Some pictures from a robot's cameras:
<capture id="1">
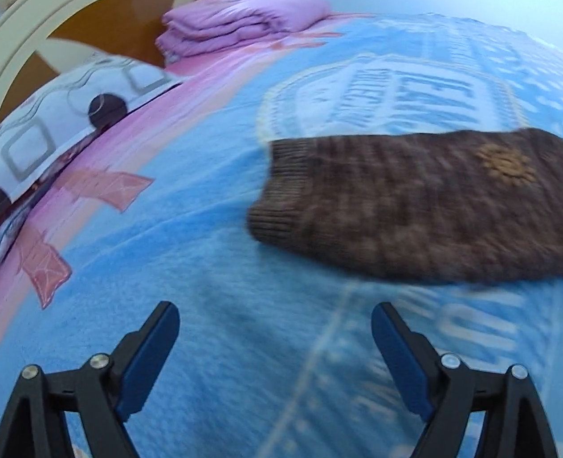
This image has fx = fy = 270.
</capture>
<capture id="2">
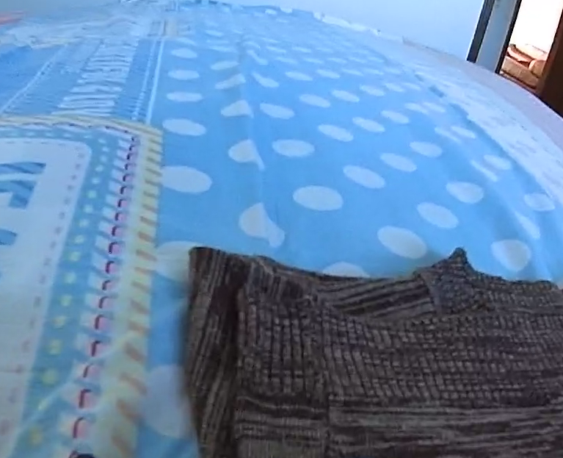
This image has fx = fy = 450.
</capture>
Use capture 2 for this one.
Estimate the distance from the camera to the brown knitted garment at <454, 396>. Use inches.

6.5 inches

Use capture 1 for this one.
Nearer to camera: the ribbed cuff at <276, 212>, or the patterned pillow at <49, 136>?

the ribbed cuff

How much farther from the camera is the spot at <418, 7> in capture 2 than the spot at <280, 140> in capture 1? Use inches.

70.1 inches

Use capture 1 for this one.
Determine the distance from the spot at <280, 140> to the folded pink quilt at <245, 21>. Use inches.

26.1 inches

